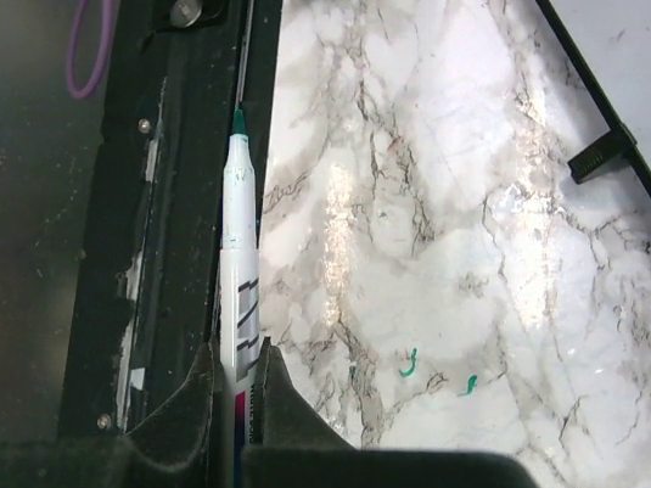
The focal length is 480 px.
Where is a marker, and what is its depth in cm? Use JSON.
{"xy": [240, 289], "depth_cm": 11.9}
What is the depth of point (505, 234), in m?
0.28
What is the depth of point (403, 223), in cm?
30.5
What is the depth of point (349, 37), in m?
0.34
